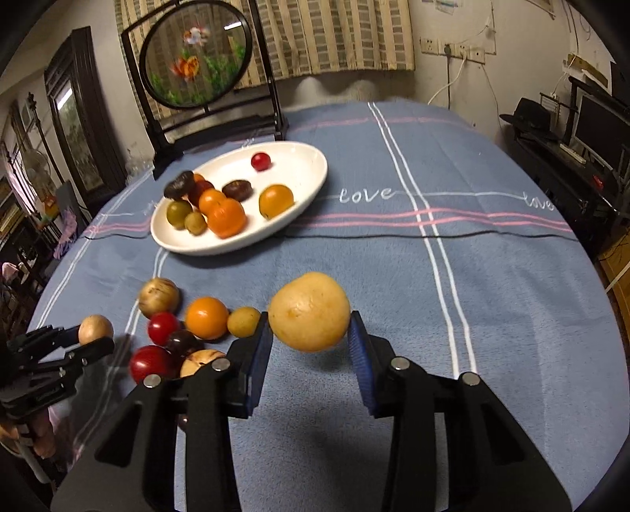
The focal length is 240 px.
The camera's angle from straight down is 43 degrees.
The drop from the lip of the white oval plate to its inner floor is 3.0 cm.
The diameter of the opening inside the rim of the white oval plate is 24.1 cm.
